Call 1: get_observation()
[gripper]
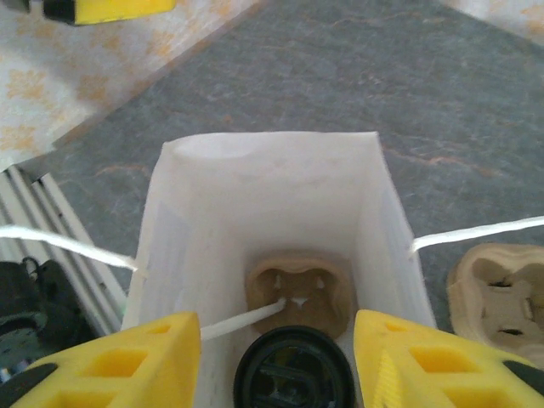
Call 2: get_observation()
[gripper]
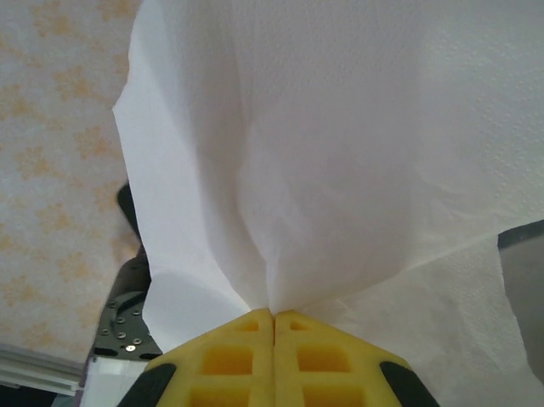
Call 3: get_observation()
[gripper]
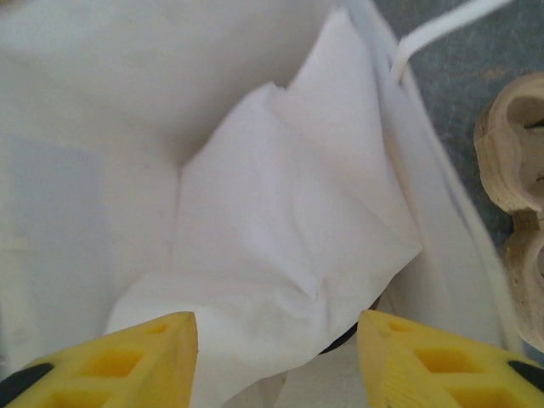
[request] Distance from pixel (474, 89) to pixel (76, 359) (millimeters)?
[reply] 374
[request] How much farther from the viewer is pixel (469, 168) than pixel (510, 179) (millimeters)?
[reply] 77
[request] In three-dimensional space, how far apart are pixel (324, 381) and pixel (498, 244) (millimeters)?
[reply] 214
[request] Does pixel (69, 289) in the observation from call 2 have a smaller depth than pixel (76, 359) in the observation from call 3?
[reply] no
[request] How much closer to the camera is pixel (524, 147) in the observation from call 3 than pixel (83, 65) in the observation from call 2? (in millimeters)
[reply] 211
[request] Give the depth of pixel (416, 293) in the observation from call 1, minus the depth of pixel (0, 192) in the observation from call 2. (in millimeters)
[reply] -384
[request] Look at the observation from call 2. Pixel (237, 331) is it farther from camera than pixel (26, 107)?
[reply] no
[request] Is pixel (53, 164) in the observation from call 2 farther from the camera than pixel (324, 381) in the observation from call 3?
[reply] yes
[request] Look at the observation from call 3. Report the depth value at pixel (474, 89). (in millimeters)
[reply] 322
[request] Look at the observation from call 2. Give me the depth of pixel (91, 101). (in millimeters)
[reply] 501
